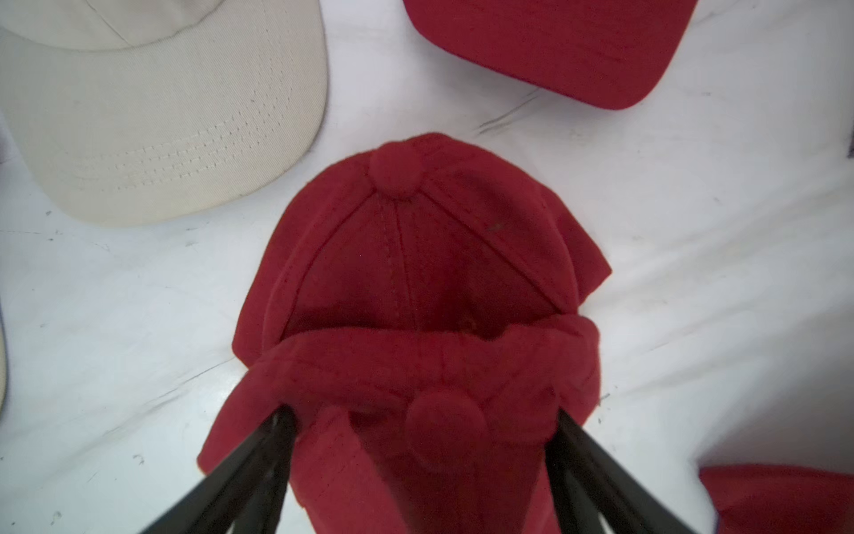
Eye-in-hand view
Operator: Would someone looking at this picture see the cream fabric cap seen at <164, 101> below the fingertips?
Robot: No.
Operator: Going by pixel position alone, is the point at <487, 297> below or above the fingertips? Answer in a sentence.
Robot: In the photo, the point at <487, 297> is above the fingertips.
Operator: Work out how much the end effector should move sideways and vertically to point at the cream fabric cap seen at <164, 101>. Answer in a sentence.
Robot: Lining up the fingers on the cream fabric cap seen at <164, 101> means moving them 4.8 inches left and 3.4 inches up.
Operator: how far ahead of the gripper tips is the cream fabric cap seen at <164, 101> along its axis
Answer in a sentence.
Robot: The approach-axis offset between the TCP and the cream fabric cap seen at <164, 101> is 3.8 inches.
